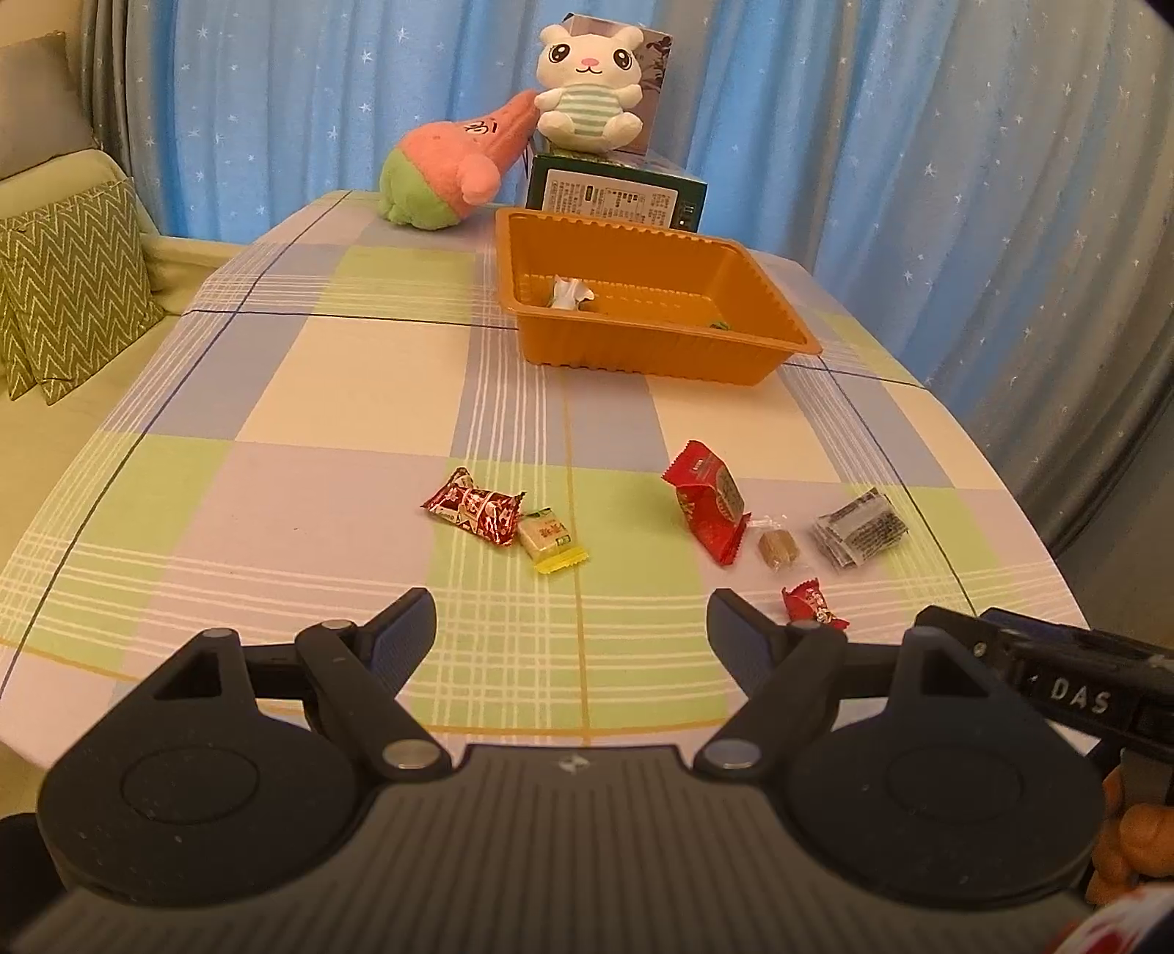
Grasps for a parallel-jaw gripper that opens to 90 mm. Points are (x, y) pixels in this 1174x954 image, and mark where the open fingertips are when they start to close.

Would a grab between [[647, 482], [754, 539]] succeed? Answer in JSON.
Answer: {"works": true}

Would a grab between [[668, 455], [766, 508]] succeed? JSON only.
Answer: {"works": false, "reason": "slips"}

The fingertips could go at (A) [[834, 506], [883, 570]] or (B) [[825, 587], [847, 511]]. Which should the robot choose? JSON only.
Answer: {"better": "A", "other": "finger_hits_object"}

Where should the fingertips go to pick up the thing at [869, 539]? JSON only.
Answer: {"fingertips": [[830, 508], [886, 567]]}

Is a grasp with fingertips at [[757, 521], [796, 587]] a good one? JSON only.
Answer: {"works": true}

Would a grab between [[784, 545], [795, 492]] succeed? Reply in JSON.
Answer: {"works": false, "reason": "finger_hits_object"}

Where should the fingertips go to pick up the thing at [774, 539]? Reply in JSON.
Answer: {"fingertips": [[768, 586], [786, 525]]}

